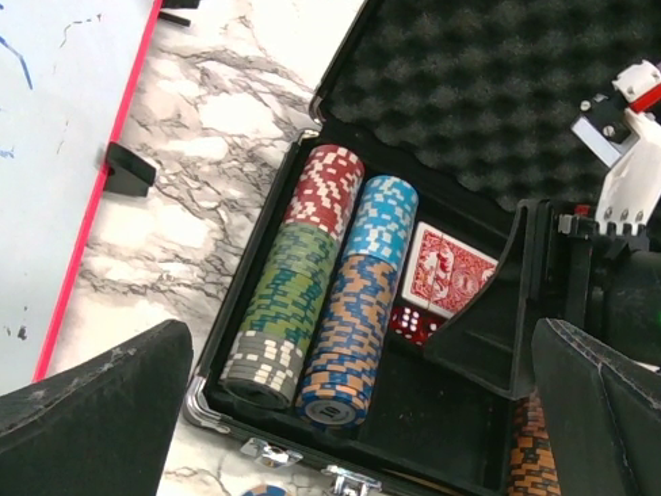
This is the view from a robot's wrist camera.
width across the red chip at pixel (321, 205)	37 mm
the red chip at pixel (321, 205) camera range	360 mm
